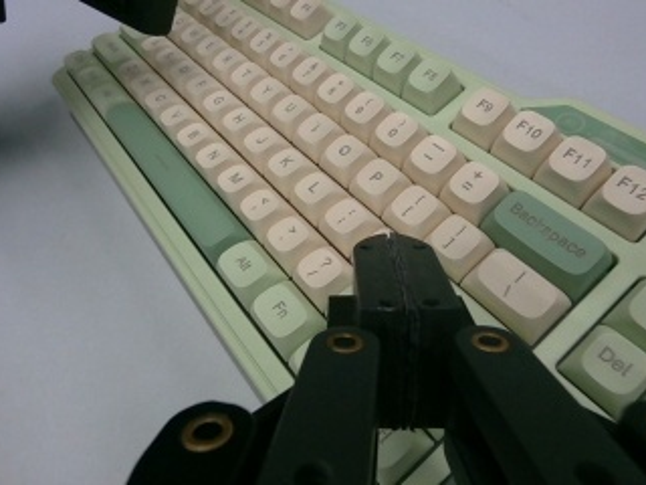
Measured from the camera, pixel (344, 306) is 9 centimeters away.
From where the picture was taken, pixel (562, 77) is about 21 centimeters away.
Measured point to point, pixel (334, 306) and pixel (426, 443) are 4 centimeters apart.
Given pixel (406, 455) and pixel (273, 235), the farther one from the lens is pixel (273, 235).
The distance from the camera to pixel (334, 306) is 9 centimeters.
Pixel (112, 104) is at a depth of 23 centimeters.
